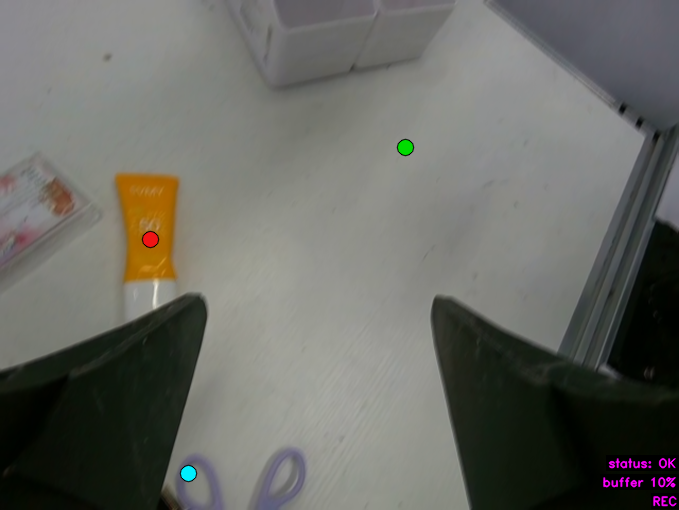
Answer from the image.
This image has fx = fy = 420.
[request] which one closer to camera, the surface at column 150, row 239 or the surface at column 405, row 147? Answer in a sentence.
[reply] For the surface at column 150, row 239 versus the surface at column 405, row 147, closer to the camera is the surface at column 150, row 239.
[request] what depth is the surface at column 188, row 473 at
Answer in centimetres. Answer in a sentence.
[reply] In camera coordinates, the surface at column 188, row 473 has a depth of 27.7 centimetres.
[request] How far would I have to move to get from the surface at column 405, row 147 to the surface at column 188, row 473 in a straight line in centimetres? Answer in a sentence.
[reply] The direct distance between the surface at column 405, row 147 and the surface at column 188, row 473 works out to 33.5 centimetres.
